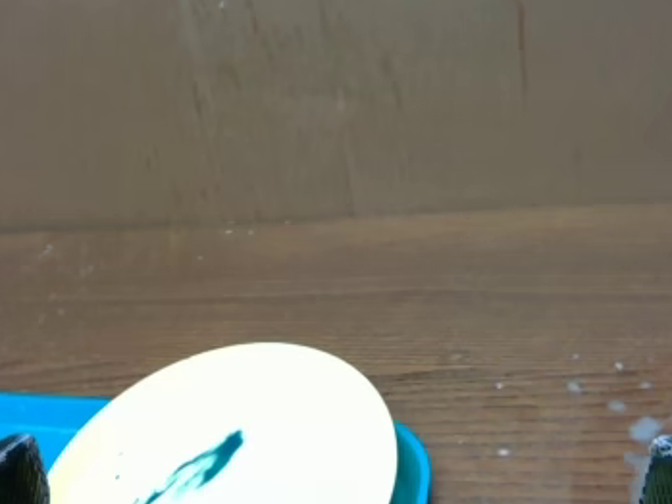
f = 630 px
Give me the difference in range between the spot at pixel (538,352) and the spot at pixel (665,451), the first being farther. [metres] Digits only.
0.314
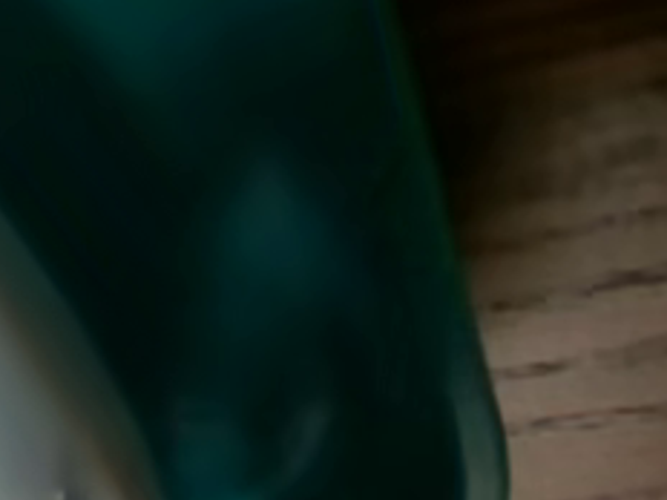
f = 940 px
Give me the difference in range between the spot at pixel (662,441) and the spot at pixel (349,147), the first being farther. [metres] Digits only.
0.022
